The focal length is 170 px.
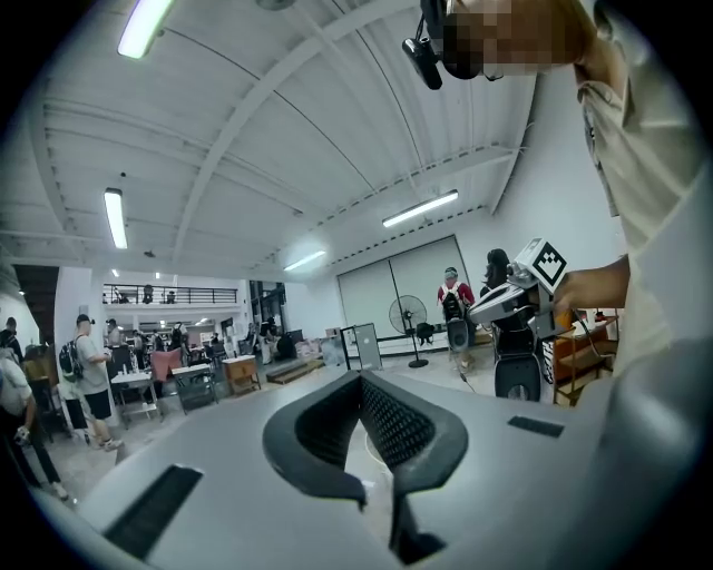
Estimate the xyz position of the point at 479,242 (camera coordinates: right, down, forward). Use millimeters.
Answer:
(2752, -1026, 3269)

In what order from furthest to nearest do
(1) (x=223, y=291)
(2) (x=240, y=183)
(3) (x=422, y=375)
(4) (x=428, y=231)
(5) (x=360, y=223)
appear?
(1) (x=223, y=291), (4) (x=428, y=231), (5) (x=360, y=223), (3) (x=422, y=375), (2) (x=240, y=183)

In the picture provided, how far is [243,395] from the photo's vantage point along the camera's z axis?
8.794ft

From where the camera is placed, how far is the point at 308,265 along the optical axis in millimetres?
4579

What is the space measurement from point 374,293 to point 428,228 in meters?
2.190

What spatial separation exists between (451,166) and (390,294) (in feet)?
10.603

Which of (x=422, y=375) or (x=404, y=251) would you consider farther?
(x=404, y=251)

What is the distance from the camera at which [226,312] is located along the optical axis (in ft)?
16.215

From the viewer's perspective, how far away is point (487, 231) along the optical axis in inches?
123.80

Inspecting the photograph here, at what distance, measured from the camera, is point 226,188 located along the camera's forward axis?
58.01 inches

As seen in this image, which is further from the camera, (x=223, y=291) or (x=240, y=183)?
(x=223, y=291)

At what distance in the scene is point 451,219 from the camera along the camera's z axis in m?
3.510

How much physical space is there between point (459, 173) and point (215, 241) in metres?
3.883

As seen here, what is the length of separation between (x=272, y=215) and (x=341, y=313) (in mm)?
3409

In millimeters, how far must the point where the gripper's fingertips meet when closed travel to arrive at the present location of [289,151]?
1959

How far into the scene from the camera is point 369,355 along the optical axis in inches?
114.80

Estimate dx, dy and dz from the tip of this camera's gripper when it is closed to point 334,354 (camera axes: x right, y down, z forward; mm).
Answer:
(-643, 1776, 4231)

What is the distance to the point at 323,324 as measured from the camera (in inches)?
203.86

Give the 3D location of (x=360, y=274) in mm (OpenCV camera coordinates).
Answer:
(62, -372, 4872)

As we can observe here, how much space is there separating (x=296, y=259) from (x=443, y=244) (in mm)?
3658

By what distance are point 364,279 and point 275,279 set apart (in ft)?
8.282

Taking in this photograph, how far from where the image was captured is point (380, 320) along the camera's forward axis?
4.502 m

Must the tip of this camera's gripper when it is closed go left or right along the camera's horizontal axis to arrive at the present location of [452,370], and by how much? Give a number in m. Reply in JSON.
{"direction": "right", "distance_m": 1.571}

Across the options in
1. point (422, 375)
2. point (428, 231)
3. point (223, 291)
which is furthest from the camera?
point (223, 291)

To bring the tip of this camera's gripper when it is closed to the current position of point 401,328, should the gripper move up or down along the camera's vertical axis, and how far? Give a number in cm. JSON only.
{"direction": "down", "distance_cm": 82.1}

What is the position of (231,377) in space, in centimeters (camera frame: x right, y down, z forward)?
(-253.8, 182.0, 264.5)

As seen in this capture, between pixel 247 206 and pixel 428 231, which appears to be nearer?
pixel 247 206
